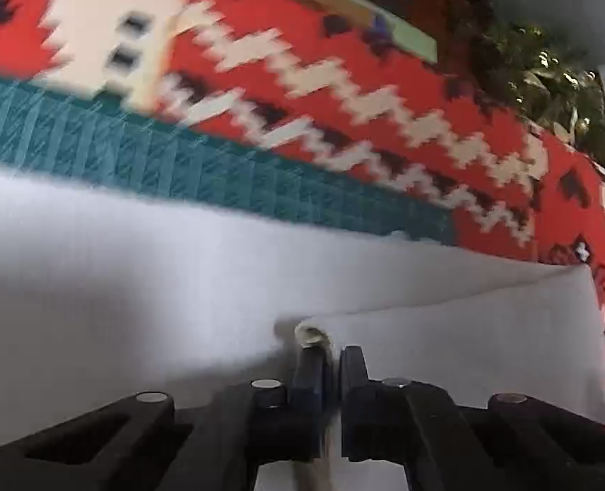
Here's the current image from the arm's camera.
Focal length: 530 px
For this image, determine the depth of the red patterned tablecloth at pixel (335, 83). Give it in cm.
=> Somewhere near 23.2 centimetres.
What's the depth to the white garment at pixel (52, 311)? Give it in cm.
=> 13.6 centimetres or so.
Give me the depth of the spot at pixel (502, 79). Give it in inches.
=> The spot at pixel (502, 79) sits about 45.3 inches away.
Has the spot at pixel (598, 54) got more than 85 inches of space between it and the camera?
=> No.
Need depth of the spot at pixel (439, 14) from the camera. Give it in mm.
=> It's 1161 millimetres away.
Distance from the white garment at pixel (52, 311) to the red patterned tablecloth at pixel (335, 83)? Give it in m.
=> My estimate is 0.158 metres.
